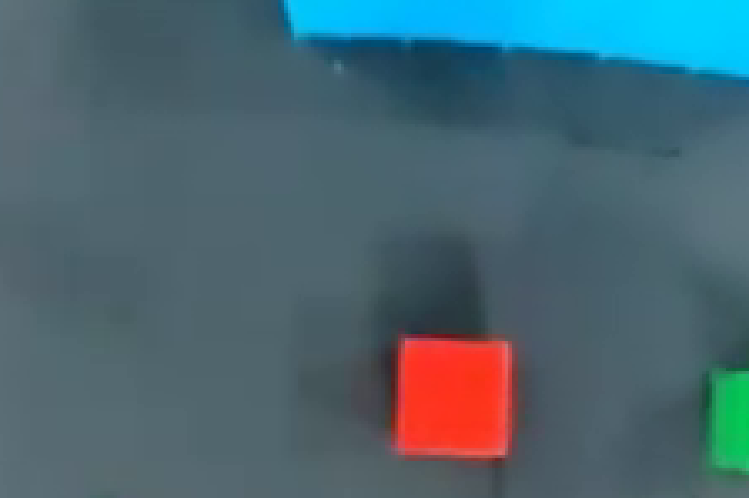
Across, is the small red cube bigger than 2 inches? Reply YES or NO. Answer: NO
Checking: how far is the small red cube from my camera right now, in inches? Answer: 7.2 inches
